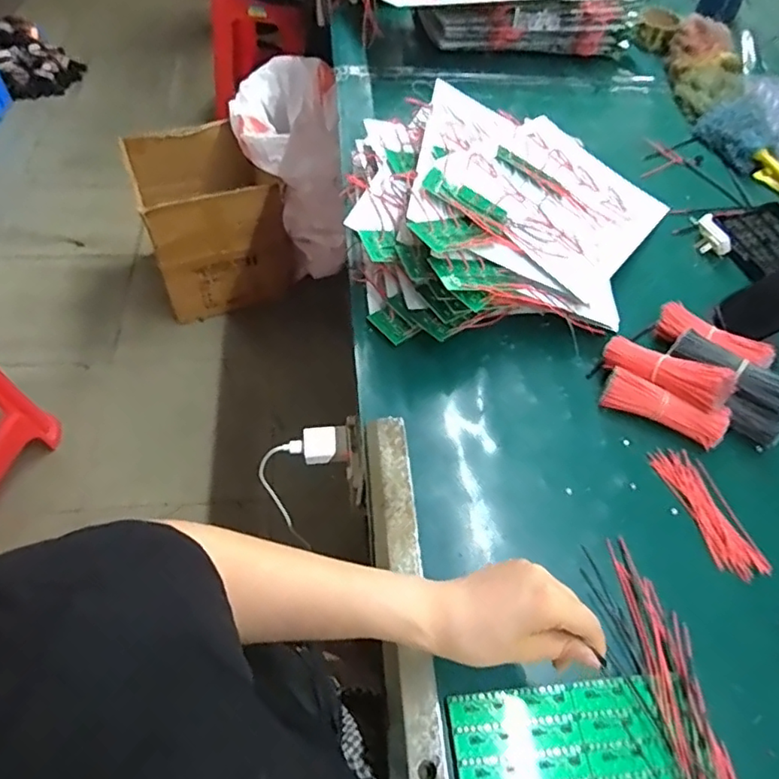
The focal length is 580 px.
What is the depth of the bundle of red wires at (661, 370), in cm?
59.4
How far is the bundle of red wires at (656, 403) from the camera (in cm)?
59.6
